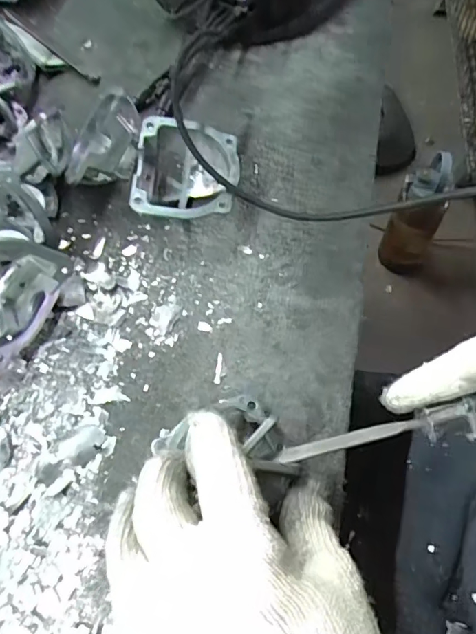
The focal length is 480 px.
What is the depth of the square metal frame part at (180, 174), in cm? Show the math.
Edge pixels: (134, 167), (241, 167)
Physical size ~ 8.4 cm
Size in the image = 241 - 134 = 107 px
Depth = focal length * physical size / size in the image = 480 * 8.4 / 107 = 37.7 cm
